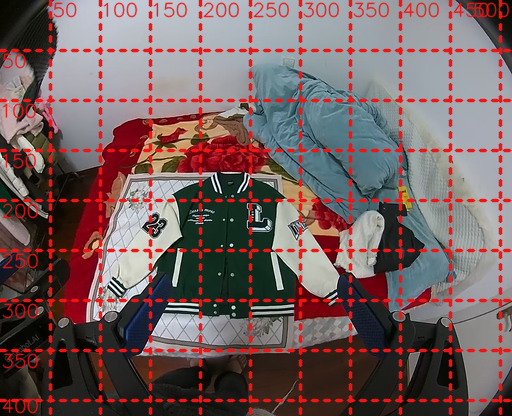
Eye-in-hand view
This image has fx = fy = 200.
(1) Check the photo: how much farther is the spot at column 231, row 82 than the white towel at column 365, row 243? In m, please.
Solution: By about 0.346 metres.
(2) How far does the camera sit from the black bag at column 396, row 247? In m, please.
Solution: That's 0.614 metres.
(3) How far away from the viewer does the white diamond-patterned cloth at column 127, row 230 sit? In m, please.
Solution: 0.710 metres from the camera.
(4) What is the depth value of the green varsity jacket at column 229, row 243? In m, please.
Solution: The depth is 0.717 metres.
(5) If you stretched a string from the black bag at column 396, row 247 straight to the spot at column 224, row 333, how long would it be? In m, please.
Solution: I'd say 0.707 metres.
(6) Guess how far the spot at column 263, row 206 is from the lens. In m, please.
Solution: Its depth is about 0.804 metres.
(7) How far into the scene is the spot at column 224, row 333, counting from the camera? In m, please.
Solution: It's about 0.545 metres away.
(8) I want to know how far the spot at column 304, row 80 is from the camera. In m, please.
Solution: Close to 0.821 metres.
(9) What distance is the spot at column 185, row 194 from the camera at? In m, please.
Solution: It's roughly 0.815 metres from the lens.
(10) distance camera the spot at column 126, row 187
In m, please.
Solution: Approximately 0.822 metres.
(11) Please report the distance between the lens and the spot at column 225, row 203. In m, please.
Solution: Depth: 0.812 metres.
